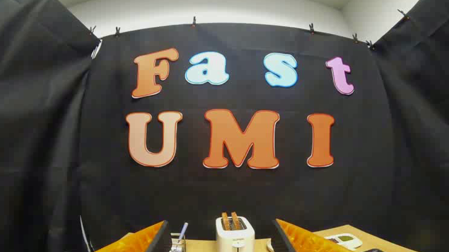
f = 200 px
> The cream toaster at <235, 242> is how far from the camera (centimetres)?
Around 47.7 cm
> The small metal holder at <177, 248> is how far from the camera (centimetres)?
Around 52.3 cm
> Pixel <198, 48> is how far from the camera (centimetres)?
Around 92.3 cm
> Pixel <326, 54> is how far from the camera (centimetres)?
Around 96.7 cm
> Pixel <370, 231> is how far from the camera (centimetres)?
Around 76.3 cm
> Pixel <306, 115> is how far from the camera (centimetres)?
Around 88.0 cm
